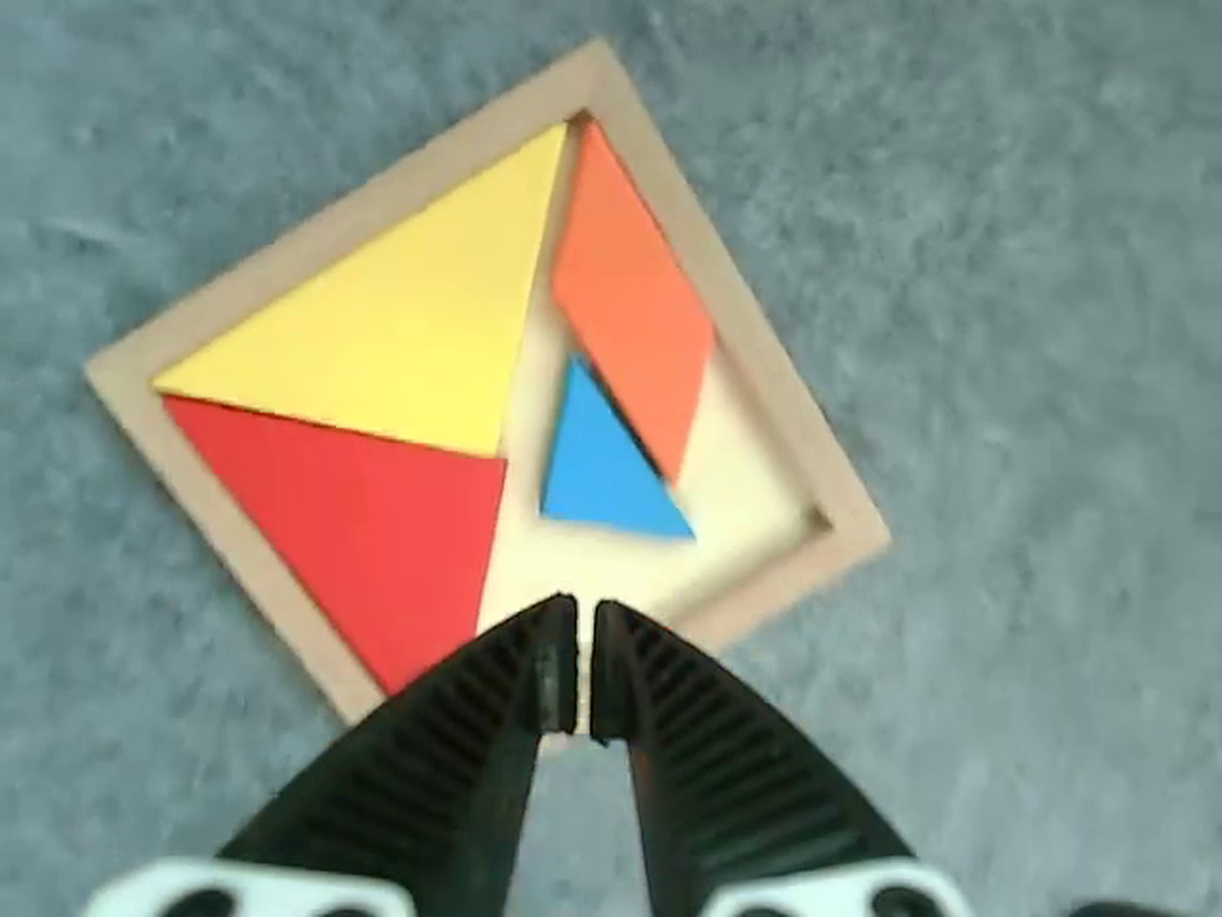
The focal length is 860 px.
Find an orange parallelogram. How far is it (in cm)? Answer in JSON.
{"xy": [631, 318], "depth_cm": 17.6}
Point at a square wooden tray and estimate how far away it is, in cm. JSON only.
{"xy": [791, 428], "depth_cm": 18.5}
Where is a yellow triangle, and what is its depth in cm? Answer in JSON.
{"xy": [401, 325], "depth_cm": 17.2}
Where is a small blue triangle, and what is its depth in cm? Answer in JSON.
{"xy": [602, 469], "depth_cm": 18.1}
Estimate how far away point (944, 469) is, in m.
0.20
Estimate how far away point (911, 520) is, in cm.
19.9
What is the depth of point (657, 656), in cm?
11.2
